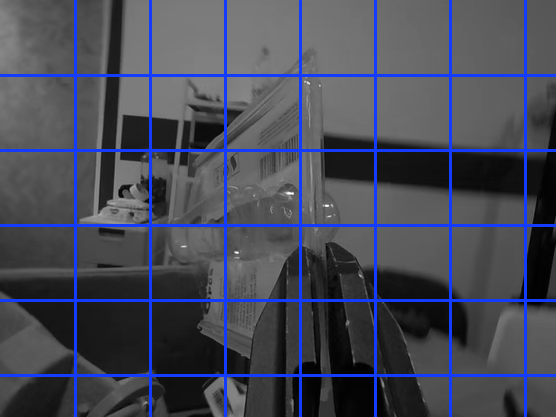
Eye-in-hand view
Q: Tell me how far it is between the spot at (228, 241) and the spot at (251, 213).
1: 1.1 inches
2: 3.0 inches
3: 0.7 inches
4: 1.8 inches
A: 1
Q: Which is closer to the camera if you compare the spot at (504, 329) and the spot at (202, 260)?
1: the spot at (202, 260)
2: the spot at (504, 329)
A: 1
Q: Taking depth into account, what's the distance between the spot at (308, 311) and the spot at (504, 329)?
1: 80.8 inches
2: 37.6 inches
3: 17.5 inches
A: 2
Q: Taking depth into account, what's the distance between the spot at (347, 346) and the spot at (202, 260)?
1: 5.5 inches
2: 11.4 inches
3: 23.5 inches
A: 1
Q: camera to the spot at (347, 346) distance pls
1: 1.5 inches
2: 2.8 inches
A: 2
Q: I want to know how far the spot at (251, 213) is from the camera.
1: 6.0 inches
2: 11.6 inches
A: 1
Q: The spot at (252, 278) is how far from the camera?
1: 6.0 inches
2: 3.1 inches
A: 1
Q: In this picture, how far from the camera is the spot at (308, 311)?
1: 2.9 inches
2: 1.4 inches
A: 1
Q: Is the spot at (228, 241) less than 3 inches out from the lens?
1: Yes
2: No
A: 2
